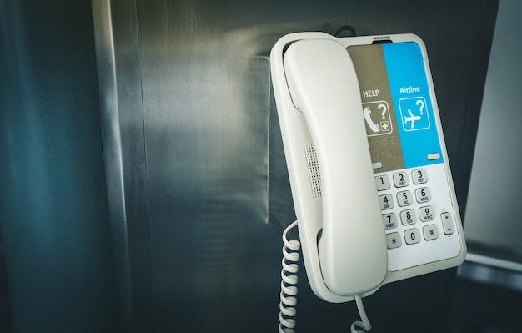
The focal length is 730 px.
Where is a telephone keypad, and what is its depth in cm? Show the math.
Pixel: (411, 208)
Endpoints: (393, 172), (430, 241)
Apparent span = sqrt((430 - 393)**2 + (241 - 172)**2) = 78 px
Physical span ~ 6.5 cm
Distance = focal length * physical span / apparent span = 730 * 6.5 / 78 = 60.8 cm
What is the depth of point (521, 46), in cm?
77.7
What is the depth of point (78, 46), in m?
0.576
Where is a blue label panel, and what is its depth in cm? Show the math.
Pixel: (412, 103)
Endpoints: (400, 43), (424, 163)
Apparent span = sqrt((424 - 400)**2 + (163 - 43)**2) = 122 px
Physical span ~ 10.4 cm
Distance = focal length * physical span / apparent span = 730 * 10.4 / 122 = 62.2 cm
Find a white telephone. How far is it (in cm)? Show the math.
Pixel: (365, 160)
Endpoints: (338, 37), (390, 280)
Apparent span = sqrt((390 - 338)**2 + (280 - 37)**2) = 249 px
Physical span ~ 19.4 cm
Distance = focal length * physical span / apparent span = 730 * 19.4 / 249 = 56.9 cm
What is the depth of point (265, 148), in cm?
64.0
